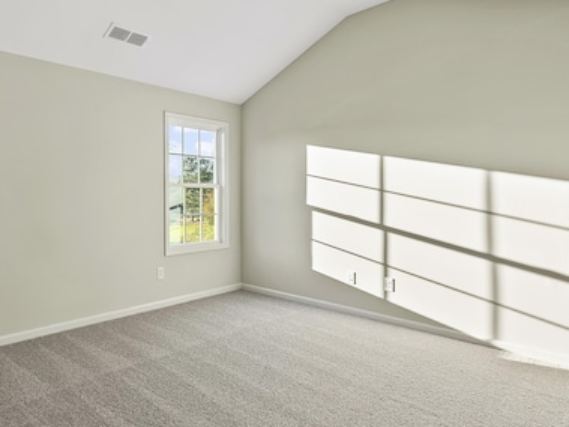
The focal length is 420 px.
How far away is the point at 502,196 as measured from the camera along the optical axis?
11.9ft

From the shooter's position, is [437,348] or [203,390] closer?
[203,390]

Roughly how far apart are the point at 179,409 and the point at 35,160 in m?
2.33

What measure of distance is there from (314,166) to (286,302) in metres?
1.54

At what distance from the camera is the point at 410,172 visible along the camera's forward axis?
4.04 m

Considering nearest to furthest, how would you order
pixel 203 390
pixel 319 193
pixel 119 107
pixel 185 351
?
pixel 203 390 < pixel 185 351 < pixel 119 107 < pixel 319 193

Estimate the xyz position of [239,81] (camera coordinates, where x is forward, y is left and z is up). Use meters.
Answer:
(4.76, 0.53, 1.50)

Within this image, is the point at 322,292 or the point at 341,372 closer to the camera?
the point at 341,372

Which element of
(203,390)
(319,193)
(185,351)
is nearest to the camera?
(203,390)

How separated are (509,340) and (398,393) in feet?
4.50

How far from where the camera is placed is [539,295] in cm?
352

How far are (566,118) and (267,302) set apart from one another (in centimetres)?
307

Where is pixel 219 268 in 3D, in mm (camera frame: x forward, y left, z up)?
(5057, 802, -661)

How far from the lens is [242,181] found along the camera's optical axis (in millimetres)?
5275

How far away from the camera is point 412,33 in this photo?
400 centimetres

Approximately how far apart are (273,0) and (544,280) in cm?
308

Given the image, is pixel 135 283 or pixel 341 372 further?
pixel 135 283

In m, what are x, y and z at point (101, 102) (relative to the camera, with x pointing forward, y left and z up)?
(3.71, 1.72, 1.04)

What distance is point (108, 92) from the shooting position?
377 cm

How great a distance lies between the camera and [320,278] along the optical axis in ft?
15.2

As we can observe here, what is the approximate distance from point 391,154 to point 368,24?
1.30 metres

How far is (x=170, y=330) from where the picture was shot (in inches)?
144

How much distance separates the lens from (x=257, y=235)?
16.9ft
